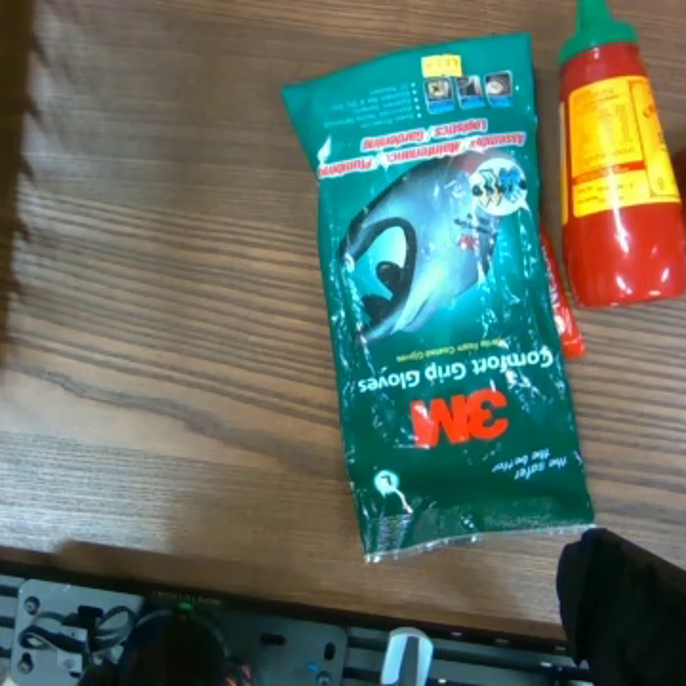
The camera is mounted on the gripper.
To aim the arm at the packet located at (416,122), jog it 75 mm to the right and 32 mm up.
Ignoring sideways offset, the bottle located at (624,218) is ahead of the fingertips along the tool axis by 247 mm.
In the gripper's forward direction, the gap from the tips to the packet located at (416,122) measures 288 mm.
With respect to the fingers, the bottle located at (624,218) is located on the right.
